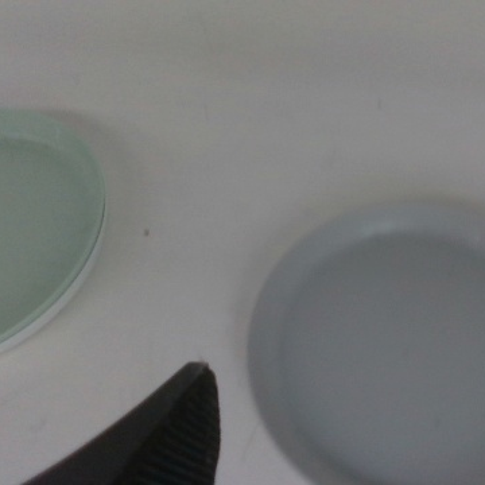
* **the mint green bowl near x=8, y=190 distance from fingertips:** 36.2 cm
